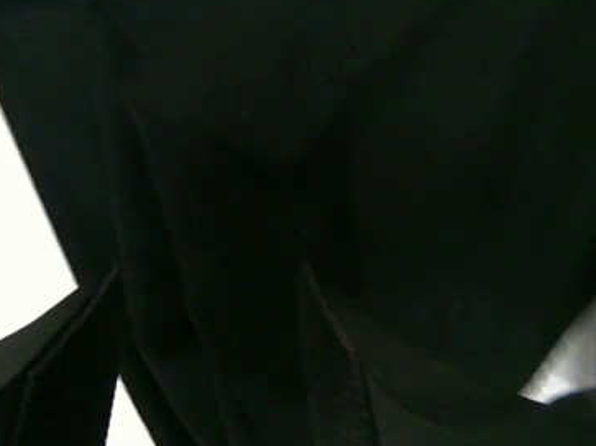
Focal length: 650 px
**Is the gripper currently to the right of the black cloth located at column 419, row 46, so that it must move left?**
Nope

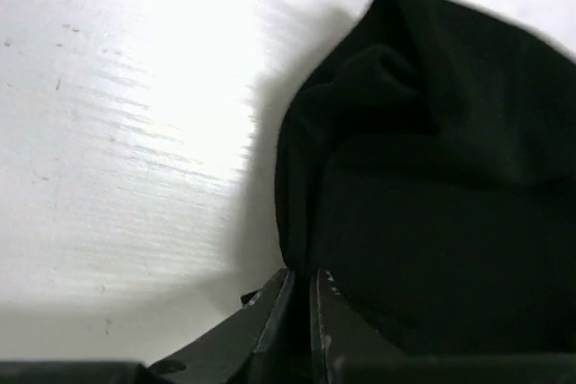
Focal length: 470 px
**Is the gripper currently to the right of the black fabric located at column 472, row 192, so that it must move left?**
Nope

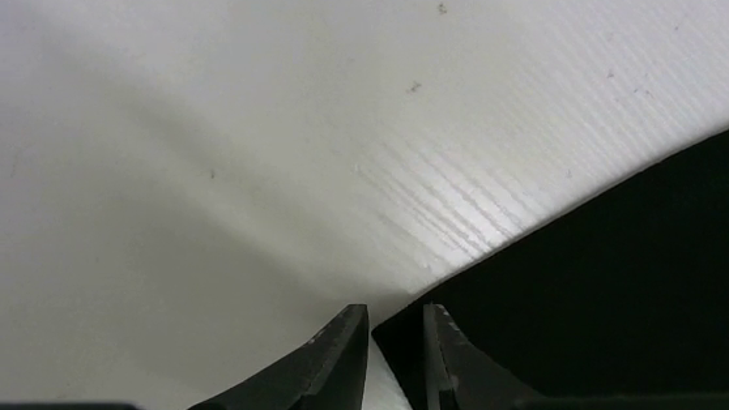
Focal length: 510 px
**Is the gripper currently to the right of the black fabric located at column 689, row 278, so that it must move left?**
Nope

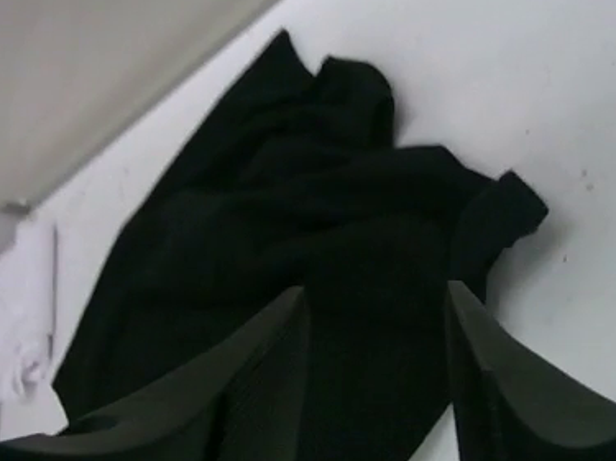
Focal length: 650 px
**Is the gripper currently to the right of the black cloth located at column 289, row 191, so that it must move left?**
Yep

